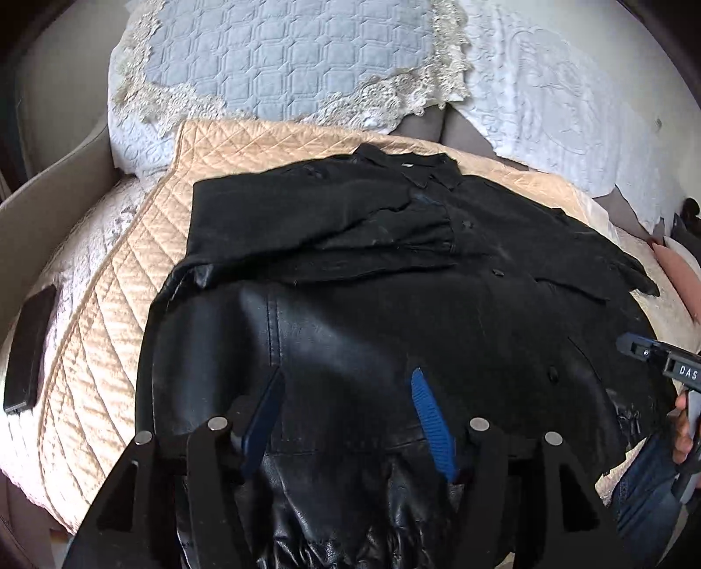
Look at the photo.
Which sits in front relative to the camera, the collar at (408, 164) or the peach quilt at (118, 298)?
The peach quilt.

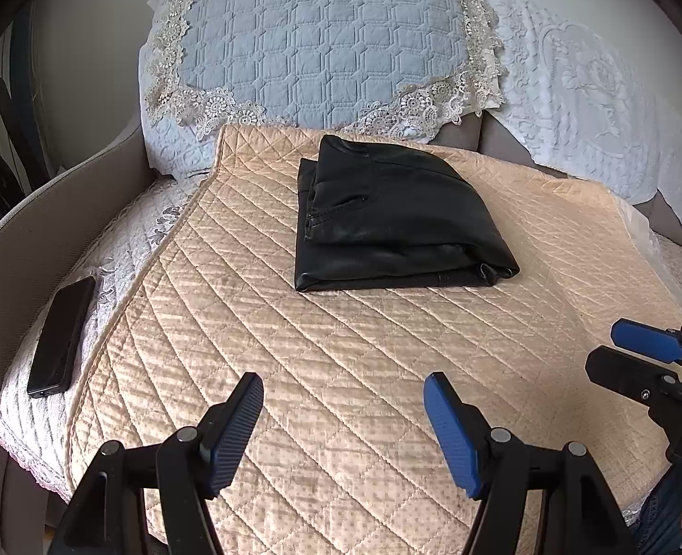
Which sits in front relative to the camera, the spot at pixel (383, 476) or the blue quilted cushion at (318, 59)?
The spot at pixel (383, 476).

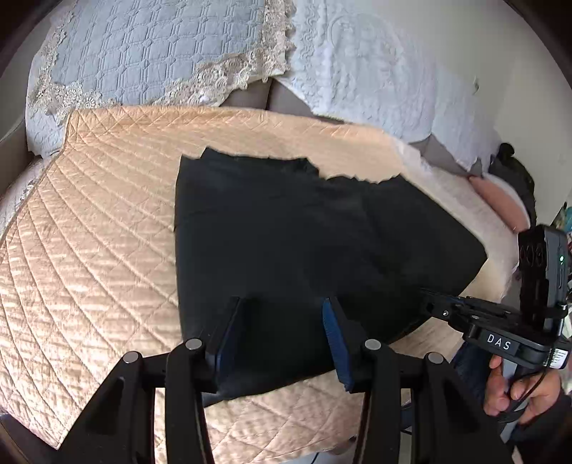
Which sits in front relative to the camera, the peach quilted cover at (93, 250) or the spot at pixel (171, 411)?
The spot at pixel (171, 411).

